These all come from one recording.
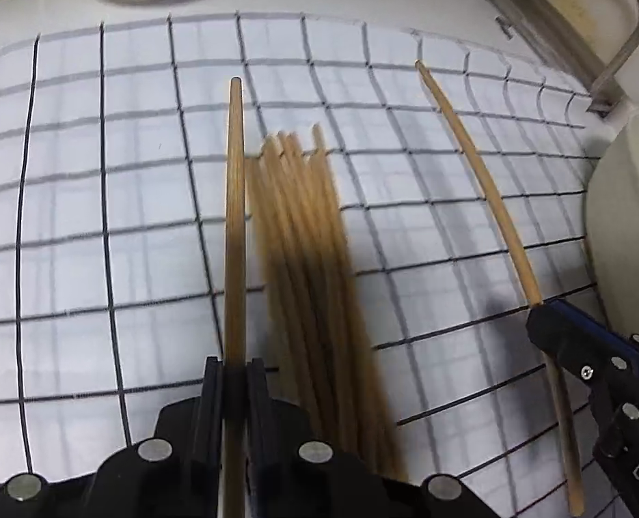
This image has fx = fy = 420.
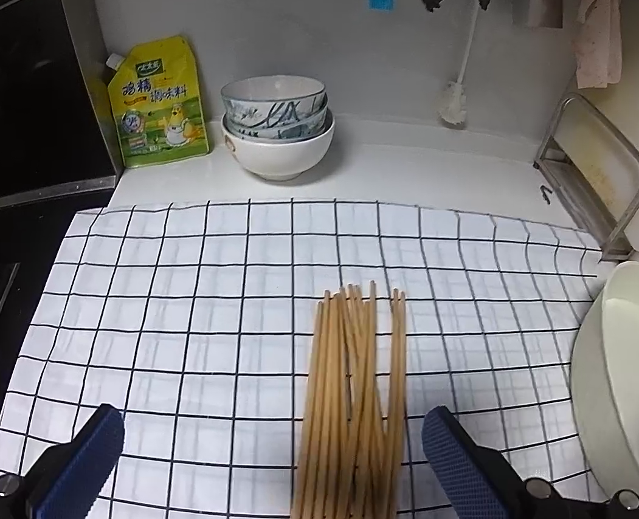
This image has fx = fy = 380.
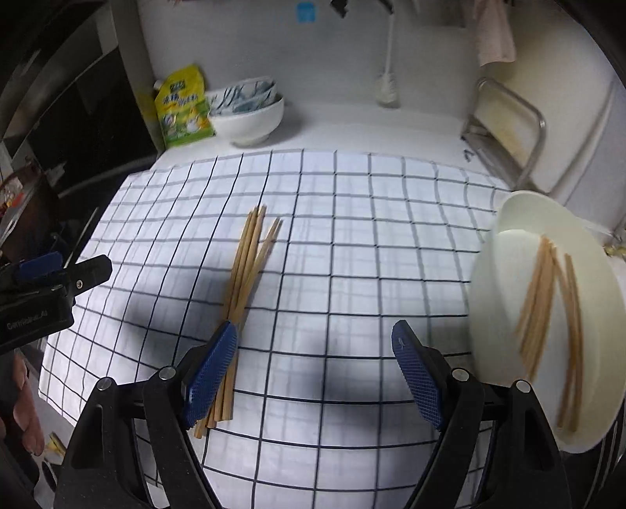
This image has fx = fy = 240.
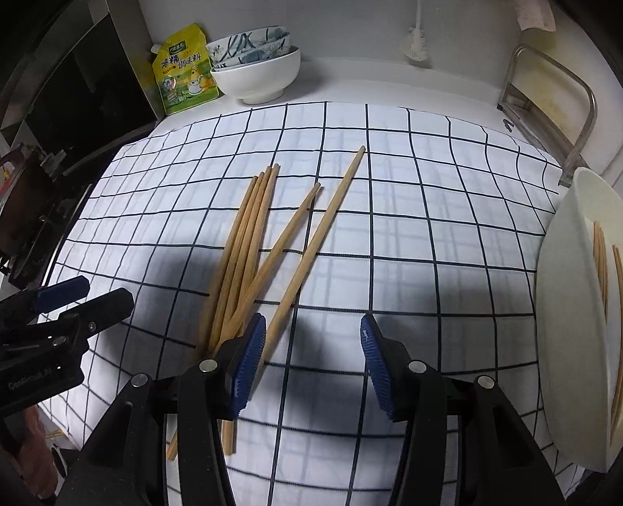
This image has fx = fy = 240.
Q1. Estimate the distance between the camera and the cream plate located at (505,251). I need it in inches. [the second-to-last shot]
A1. 8.4 inches from the camera.

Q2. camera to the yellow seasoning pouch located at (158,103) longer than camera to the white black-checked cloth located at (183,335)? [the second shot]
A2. Yes

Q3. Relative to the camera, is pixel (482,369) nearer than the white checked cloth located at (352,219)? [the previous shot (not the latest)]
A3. Yes

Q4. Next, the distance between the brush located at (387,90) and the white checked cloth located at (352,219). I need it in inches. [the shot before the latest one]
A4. Around 11.9 inches.

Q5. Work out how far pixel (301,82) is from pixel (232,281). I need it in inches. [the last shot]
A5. approx 14.8 inches

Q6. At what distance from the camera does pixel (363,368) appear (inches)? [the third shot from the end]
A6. Around 11.9 inches.

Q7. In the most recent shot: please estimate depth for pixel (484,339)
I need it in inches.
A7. Roughly 5.0 inches from the viewpoint.

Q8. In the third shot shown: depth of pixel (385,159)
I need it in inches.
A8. That's 11.8 inches.

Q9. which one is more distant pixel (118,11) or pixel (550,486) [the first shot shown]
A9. Pixel (118,11) sits farther back.

